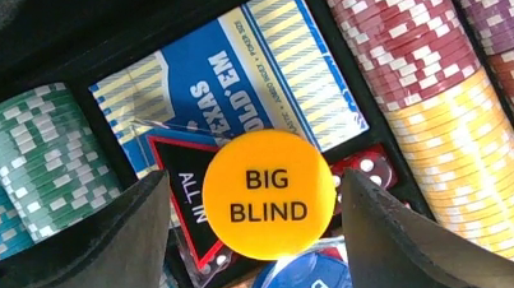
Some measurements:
Teleop check — nudging the hand 2.9 cm forward, would it still be short of the orange BIG BLIND button?
No.
With a tolerance of 1 cm, is the gripper pointed at the orange BIG BLIND button?
No.
